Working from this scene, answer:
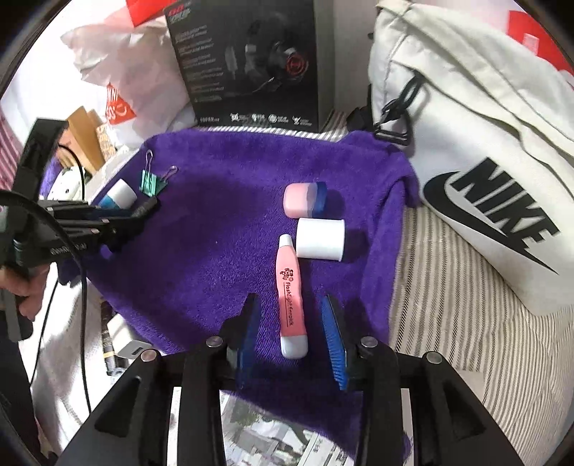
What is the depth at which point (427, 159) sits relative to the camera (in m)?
0.142

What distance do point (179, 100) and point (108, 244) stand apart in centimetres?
25.3

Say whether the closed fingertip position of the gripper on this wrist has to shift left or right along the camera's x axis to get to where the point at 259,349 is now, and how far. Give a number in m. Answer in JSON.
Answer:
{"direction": "left", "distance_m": 0.022}

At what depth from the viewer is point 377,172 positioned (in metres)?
0.175

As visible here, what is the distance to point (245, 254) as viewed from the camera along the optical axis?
0.169m

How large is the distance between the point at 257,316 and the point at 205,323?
0.206 ft

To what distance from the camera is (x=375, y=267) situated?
0.131 m

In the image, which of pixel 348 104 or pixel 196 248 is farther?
pixel 348 104

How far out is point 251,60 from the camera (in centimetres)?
19.6

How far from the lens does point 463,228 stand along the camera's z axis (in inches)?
5.83

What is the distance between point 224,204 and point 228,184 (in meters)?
0.028

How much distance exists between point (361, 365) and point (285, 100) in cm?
28.4

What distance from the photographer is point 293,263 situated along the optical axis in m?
0.149

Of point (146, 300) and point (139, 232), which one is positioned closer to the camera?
point (146, 300)

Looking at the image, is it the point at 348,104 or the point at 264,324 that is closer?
the point at 264,324

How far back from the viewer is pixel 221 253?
0.562 feet

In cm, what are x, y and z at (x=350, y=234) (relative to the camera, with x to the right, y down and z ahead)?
(4.6, -0.8, 16.9)

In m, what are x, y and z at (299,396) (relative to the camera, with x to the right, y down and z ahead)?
(0.004, 0.092, 0.111)

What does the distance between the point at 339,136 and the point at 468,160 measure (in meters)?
0.185

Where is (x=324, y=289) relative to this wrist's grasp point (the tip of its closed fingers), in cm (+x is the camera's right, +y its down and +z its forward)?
(2.1, -0.6, 1.9)

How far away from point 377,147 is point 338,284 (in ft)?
0.412

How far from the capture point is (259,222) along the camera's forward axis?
184 millimetres

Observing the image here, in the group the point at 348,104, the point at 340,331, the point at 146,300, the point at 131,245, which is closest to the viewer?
the point at 340,331

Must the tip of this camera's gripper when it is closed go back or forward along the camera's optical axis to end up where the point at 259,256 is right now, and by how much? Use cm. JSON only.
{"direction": "forward", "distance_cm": 3.8}

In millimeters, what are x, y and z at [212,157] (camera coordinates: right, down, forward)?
(-95, -103, 235)

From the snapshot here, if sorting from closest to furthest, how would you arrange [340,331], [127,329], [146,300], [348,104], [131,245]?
[340,331], [127,329], [146,300], [131,245], [348,104]

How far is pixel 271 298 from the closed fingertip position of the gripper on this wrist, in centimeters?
2.4
